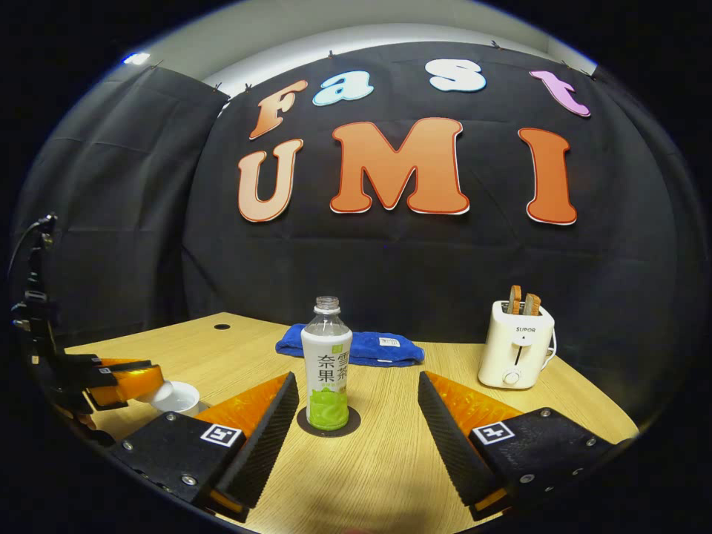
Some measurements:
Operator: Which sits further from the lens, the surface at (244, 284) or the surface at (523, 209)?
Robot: The surface at (244, 284)
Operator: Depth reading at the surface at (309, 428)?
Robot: 22.6 centimeters
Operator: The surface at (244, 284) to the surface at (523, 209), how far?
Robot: 79.6 centimeters
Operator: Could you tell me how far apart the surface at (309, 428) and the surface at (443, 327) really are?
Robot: 39.7 centimeters
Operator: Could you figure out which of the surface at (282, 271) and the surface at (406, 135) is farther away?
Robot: The surface at (282, 271)
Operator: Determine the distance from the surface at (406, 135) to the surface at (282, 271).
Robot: 52.4 centimeters
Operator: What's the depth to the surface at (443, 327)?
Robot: 51.3 centimeters
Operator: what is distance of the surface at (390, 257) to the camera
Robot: 52.7 centimeters
